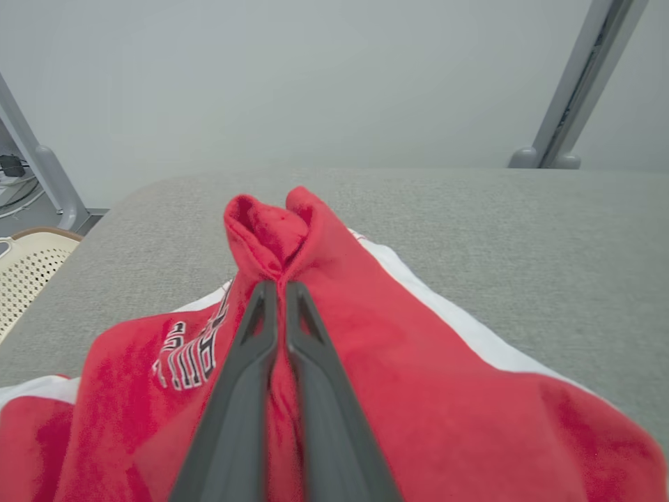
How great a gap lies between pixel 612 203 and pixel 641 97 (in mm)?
411

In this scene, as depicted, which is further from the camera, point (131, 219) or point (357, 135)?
point (357, 135)

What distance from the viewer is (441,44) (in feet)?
1.749

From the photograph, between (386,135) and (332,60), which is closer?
(332,60)

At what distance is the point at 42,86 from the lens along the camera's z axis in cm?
56.6

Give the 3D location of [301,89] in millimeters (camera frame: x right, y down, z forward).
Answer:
(-56, -269, 576)

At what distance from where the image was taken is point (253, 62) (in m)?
0.548

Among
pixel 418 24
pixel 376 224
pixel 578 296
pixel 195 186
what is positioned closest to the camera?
pixel 578 296

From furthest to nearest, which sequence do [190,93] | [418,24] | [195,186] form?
[190,93], [418,24], [195,186]

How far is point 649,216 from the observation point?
27.9 centimetres

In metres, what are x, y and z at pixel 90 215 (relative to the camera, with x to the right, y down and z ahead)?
(-0.614, -0.093, 0.787)

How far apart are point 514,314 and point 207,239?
212 millimetres

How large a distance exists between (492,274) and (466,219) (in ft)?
0.202

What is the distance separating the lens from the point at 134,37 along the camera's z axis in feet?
1.698

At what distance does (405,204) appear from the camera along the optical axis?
292 millimetres

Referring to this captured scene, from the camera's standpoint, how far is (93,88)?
56.9 centimetres

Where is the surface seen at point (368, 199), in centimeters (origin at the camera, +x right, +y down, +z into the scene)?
(2.8, -4.3, 29.8)

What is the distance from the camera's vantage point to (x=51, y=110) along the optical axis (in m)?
0.597

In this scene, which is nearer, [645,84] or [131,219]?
[131,219]

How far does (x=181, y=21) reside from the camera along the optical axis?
505 millimetres

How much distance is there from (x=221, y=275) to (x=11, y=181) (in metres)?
1.222

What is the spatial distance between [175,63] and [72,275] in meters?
0.457

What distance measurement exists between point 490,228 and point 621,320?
95 mm
